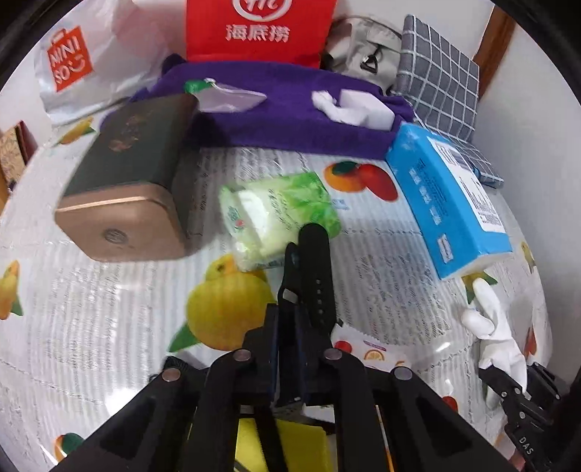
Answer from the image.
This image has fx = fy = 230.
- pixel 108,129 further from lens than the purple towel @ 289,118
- no
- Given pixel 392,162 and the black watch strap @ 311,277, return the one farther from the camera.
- The farther one is pixel 392,162.
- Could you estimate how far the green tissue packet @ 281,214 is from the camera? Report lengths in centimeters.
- Looks like 14.4 centimeters.
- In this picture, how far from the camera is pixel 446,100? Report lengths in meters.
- 0.311 meters, roughly.
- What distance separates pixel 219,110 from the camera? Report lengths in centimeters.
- Looks like 21.9 centimeters.
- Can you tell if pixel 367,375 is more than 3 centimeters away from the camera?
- yes
